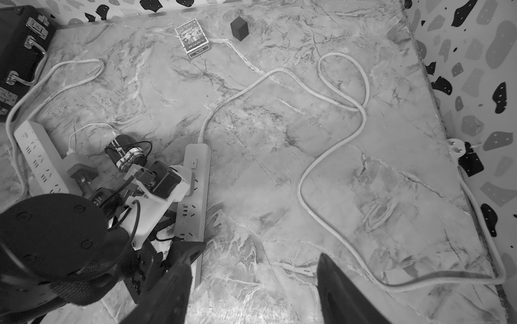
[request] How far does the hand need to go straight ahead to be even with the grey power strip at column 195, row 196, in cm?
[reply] Approximately 19.2cm
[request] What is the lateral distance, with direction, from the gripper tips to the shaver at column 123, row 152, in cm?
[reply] 25.7cm to the left
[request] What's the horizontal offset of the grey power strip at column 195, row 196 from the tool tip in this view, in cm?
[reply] 10.4cm to the left
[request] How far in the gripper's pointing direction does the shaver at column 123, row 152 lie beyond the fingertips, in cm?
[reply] Approximately 25.6cm
